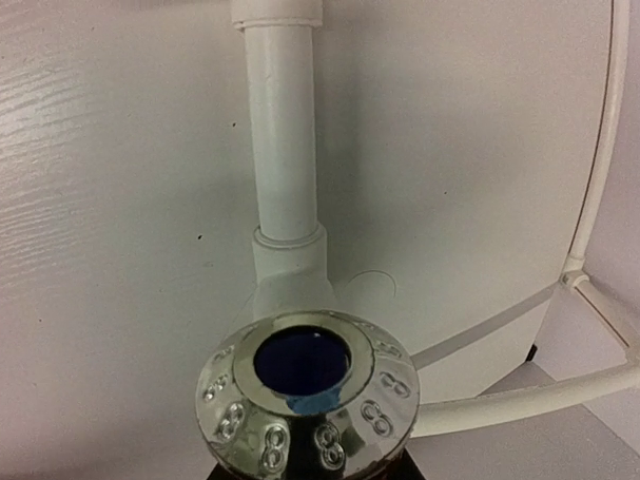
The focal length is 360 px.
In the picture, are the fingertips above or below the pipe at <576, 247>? Below.
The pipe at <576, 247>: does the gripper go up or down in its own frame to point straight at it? Down.
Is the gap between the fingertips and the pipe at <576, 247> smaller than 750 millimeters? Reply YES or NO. YES.
